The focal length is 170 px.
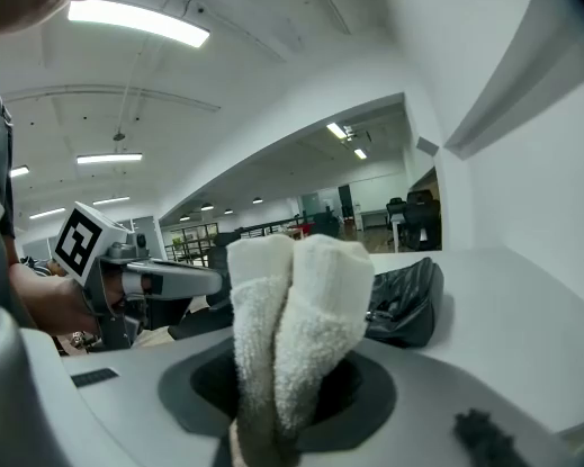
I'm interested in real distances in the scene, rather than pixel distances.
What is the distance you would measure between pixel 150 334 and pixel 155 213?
548.0 cm

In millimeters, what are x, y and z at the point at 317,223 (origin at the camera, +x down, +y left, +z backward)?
(-141, -358, -2335)

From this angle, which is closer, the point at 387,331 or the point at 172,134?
the point at 387,331

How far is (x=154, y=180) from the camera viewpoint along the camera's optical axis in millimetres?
4974

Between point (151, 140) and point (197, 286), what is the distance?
4921 mm

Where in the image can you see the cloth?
(297, 314)

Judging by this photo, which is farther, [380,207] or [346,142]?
[380,207]

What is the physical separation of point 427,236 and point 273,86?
2991 mm

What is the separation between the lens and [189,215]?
5.849 metres

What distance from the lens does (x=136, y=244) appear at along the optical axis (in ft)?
0.520

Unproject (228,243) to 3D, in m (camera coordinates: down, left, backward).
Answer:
(0.091, 0.578, -1.493)

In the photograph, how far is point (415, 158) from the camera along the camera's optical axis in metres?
2.968

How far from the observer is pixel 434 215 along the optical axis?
1848 mm

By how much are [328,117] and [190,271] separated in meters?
2.192

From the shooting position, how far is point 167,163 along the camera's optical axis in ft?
14.114

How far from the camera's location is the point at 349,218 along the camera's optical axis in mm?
5599

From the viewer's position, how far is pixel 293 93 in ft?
6.310

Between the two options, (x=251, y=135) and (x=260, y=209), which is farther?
(x=260, y=209)
